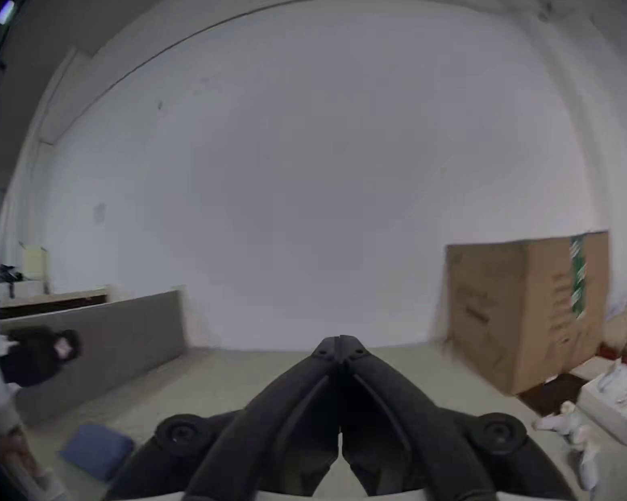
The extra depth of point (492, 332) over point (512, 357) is 14.0 cm.
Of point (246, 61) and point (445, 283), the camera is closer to point (445, 283).
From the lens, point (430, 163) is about 105.2 cm away.
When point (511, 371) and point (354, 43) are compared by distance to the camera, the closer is point (511, 371).
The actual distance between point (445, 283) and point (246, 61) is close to 197.7 cm.
